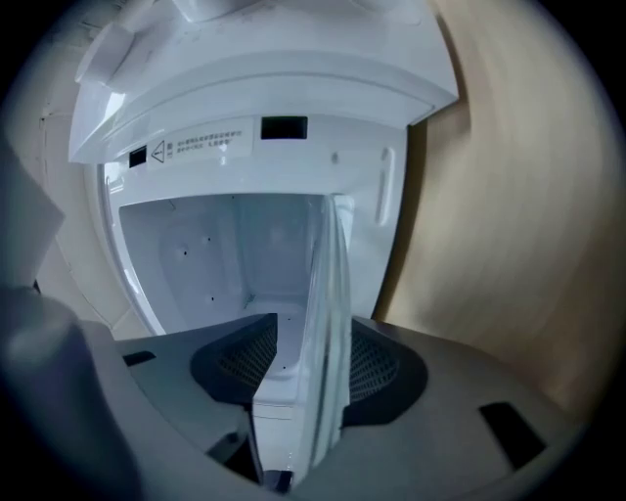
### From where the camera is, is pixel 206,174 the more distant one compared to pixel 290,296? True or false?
False

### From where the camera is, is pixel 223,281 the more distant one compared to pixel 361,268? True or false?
True

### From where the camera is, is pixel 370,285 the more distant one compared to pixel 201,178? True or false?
True

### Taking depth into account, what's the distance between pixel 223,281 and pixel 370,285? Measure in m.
0.294

